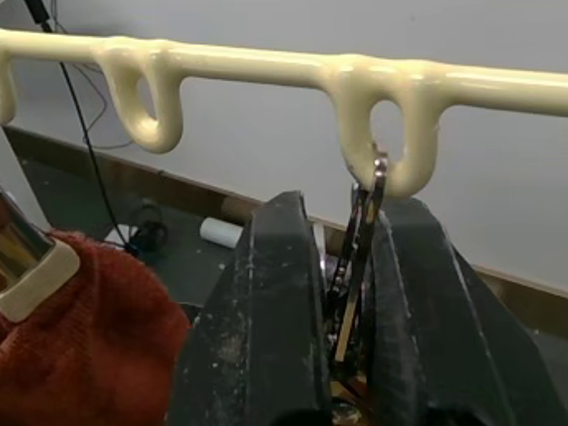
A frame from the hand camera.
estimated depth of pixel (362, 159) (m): 0.09
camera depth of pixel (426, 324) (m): 0.07
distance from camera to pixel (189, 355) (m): 0.07
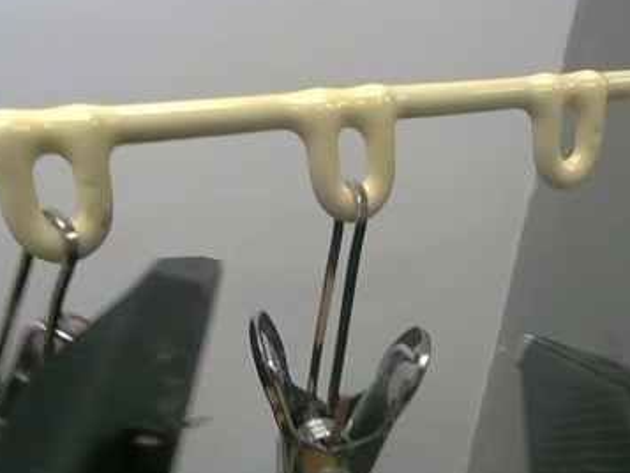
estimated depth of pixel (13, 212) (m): 0.11
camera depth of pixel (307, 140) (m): 0.14
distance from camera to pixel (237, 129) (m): 0.15
